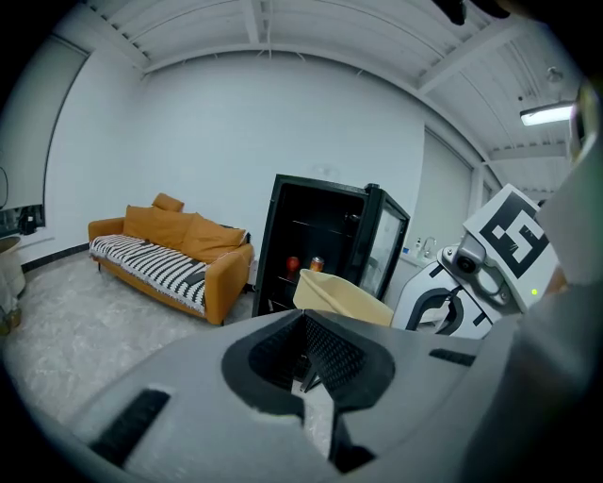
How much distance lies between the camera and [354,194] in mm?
451

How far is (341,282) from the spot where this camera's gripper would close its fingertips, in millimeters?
158

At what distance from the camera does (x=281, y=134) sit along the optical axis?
43.59 inches

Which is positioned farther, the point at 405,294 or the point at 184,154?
the point at 184,154

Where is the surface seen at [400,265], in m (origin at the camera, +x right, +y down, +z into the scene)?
(0.914, 0.226, 1.135)

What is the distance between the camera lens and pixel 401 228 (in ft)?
1.964

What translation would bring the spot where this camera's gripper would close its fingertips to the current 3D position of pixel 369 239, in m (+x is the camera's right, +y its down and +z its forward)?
(0.202, -0.059, 0.298)

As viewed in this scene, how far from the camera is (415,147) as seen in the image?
3.789ft

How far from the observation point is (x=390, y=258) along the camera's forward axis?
627 mm

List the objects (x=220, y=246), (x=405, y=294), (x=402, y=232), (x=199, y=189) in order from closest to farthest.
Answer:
(x=405, y=294), (x=402, y=232), (x=220, y=246), (x=199, y=189)

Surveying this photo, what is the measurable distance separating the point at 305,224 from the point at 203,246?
2.906 ft

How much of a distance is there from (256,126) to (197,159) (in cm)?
66.9

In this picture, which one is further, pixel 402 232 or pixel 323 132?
pixel 323 132

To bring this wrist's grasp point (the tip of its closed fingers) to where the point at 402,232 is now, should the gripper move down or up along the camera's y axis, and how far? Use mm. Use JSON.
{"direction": "up", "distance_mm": 94}

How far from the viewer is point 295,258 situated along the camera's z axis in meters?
0.767

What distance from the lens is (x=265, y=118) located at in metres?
1.063

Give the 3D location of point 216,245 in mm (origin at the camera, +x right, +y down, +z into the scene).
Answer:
(-681, 39, 1040)

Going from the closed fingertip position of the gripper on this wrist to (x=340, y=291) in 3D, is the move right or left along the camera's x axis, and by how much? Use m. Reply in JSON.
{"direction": "right", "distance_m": 0.067}

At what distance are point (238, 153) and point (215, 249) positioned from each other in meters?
0.891

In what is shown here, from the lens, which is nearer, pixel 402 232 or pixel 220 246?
pixel 402 232

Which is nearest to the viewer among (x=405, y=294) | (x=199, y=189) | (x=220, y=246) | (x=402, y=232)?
(x=405, y=294)

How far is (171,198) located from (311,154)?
1.475 m

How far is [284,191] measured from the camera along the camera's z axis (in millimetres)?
543

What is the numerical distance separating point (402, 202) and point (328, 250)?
1.180m

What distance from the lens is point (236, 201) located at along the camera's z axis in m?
1.225

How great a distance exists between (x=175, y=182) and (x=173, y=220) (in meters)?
0.457

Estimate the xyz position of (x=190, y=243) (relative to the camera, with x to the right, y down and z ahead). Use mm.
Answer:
(-934, 25, 1027)
